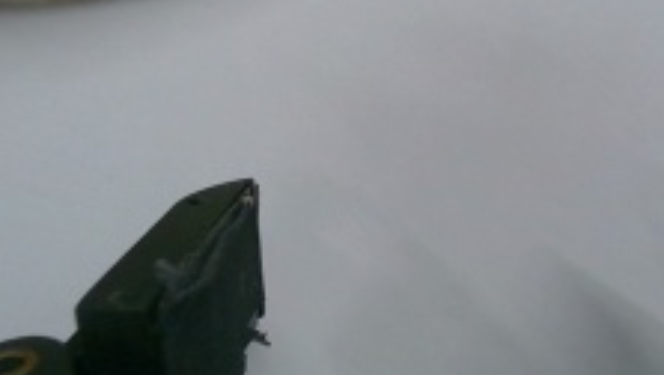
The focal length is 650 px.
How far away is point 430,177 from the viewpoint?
139 millimetres

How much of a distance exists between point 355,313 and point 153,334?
0.064 m

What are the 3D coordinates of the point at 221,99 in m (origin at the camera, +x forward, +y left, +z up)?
(0.159, 0.025, 0.021)

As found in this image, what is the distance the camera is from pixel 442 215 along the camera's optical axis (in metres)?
0.134

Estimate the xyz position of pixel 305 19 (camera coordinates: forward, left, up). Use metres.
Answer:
(0.168, 0.006, 0.043)

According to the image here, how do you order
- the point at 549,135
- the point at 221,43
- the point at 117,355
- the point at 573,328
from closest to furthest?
the point at 117,355 → the point at 573,328 → the point at 549,135 → the point at 221,43

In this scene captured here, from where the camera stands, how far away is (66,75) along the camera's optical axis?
0.555 feet

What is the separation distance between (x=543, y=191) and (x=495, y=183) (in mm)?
10

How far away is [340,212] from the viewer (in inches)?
5.45

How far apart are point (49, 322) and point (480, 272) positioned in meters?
0.086

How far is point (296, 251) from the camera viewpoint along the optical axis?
136 mm

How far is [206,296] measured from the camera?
78 millimetres

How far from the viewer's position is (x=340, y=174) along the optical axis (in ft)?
0.470

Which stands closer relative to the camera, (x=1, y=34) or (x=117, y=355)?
(x=117, y=355)

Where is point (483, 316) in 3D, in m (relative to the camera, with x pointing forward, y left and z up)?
(0.123, -0.030, -0.025)

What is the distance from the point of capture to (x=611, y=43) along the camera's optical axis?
0.151 m

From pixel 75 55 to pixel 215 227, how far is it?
0.354 feet

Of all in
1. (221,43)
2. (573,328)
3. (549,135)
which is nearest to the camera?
(573,328)

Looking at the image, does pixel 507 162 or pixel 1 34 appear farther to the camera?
pixel 1 34

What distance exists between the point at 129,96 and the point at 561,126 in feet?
0.335

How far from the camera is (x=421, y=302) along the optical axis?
0.413 ft

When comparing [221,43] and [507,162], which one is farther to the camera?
[221,43]
